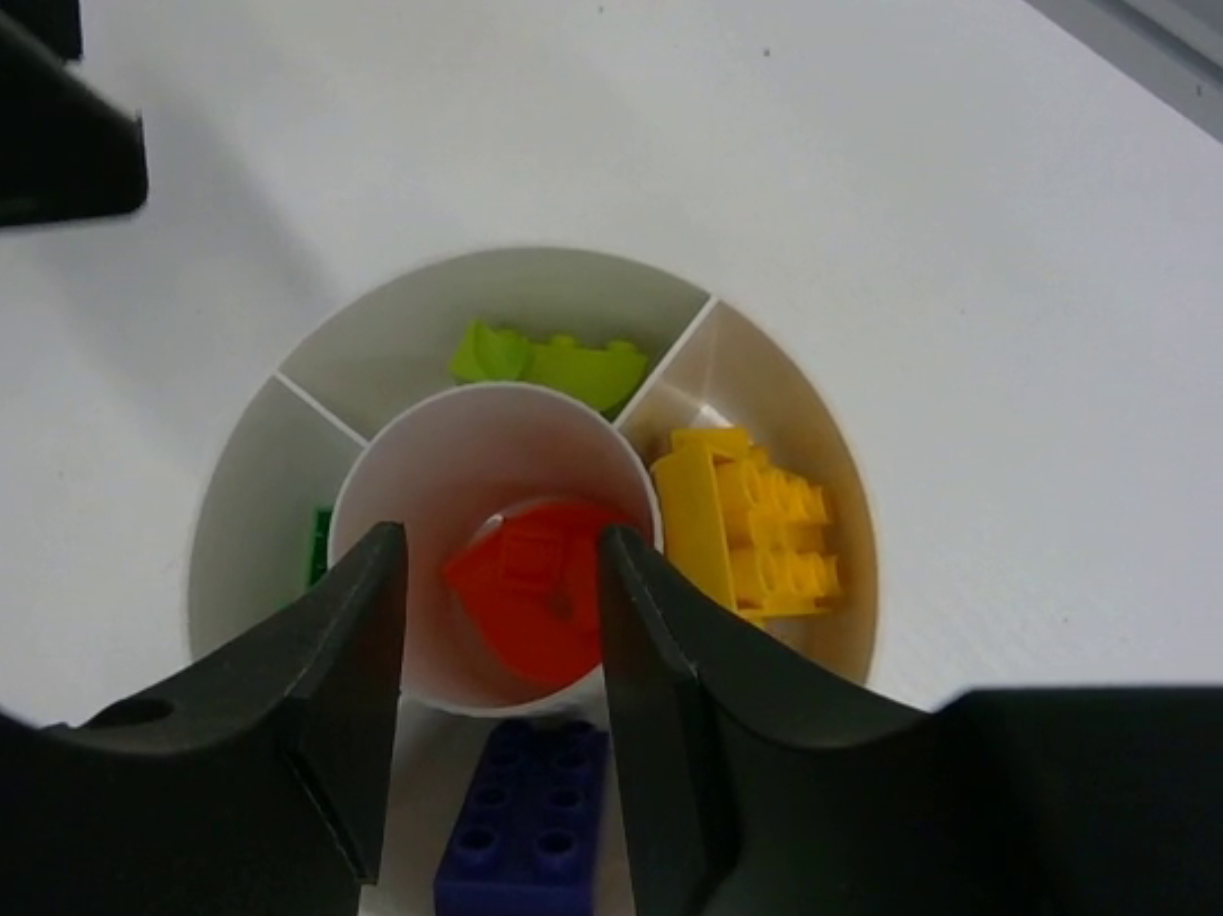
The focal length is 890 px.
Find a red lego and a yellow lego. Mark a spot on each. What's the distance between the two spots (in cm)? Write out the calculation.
Red lego: pixel (538, 589), depth ≈ 19.2 cm
Yellow lego: pixel (750, 522), depth ≈ 16.4 cm
Gap in the image plane ≈ 4.2 cm
Depth gap = 19.2 - 16.4 = 2.8 cm
Straight-line distance = sqrt(gap in the image plane^2 + depth gap^2) = sqrt(4.2^2 + 2.8^2) = 5.0 cm
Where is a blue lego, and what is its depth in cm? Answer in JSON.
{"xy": [526, 822], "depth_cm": 18.6}
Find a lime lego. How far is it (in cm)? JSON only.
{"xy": [549, 357], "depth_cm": 23.6}
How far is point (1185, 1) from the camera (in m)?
0.313
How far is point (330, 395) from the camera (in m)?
0.227
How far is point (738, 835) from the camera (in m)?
0.061
